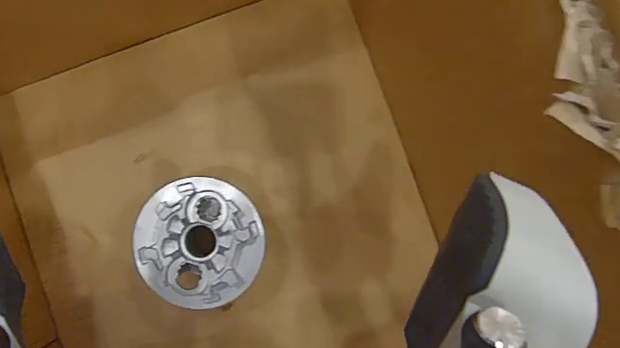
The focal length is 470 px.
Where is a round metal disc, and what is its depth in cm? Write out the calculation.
Position in the image: (198, 241)
Endpoints: (199, 176), (199, 309)
Span in pixels = 309 - 176 = 133 px
Physical span: about 5.8 cm
Depth = focal length * physical span / span in pixels = 470 * 5.8 / 133 = 20.5 cm
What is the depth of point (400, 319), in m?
0.250
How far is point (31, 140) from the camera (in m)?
0.261
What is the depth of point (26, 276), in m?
0.245
